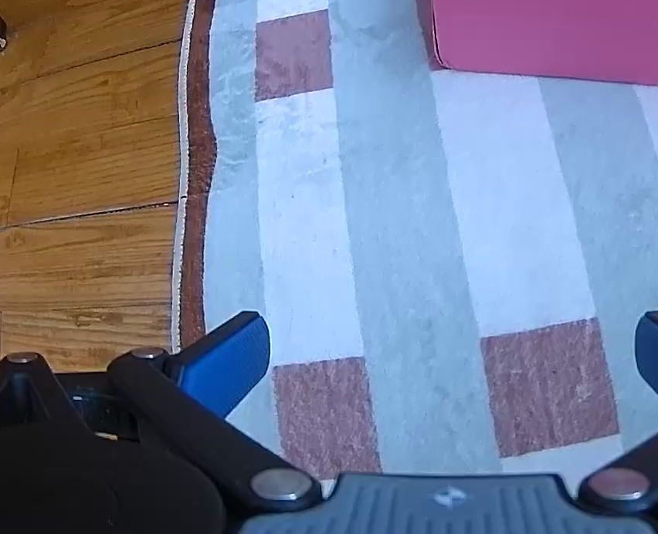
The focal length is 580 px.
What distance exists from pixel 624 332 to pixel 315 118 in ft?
0.737

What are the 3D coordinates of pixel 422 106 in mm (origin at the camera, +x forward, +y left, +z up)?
(341, -56, 98)

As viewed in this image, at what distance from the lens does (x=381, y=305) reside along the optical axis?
1.050ft

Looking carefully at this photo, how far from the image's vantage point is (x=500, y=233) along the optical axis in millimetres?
314

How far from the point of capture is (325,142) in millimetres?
348

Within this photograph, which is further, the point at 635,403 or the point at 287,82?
the point at 287,82

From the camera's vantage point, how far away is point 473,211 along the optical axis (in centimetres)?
31.9

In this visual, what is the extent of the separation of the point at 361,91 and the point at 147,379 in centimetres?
29.0

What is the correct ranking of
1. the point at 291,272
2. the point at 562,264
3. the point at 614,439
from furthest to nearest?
the point at 291,272 → the point at 562,264 → the point at 614,439

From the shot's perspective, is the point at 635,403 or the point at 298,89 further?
the point at 298,89

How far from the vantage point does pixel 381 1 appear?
14.35 inches

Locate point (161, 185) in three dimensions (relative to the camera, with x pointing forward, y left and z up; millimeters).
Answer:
(375, 114, 52)

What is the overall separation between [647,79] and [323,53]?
0.692ft

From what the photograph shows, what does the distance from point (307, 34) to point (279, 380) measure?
0.225m

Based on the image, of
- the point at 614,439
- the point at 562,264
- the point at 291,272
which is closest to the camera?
the point at 614,439

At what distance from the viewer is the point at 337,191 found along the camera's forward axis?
1.116ft

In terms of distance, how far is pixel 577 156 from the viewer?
312 mm

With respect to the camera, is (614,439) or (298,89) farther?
(298,89)

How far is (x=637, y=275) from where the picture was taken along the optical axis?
290mm

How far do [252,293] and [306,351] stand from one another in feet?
0.153

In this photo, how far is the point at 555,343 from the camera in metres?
0.294

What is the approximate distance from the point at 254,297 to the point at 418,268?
97 mm

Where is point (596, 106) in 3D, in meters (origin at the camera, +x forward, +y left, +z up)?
(0.316, -0.162, 0.097)
